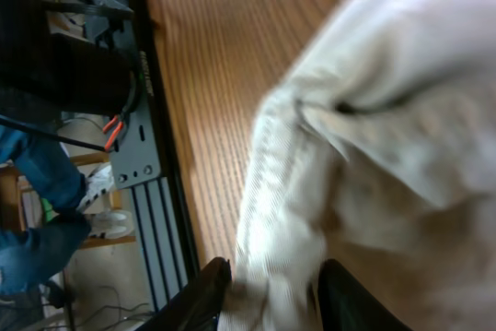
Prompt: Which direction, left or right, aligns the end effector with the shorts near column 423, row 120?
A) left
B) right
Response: B

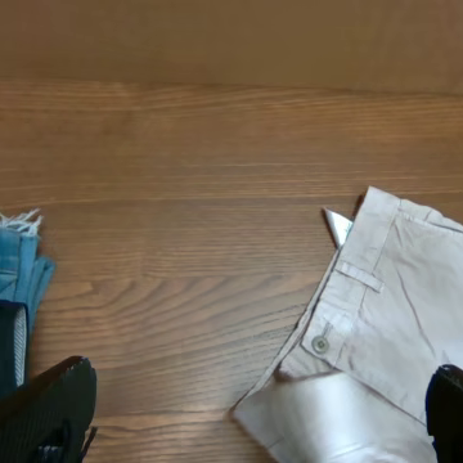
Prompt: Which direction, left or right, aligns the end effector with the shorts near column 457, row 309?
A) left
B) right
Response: B

